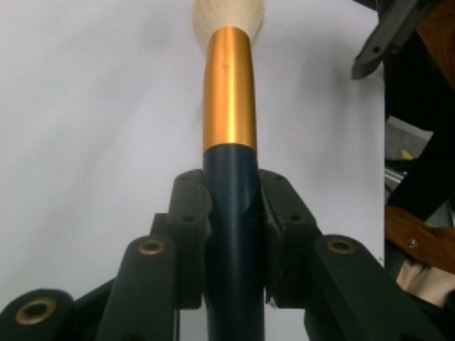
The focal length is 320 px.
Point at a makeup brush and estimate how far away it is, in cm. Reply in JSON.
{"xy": [226, 19], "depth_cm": 10.6}
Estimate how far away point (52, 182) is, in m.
0.17
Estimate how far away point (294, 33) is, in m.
0.35
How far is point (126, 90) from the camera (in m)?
0.23
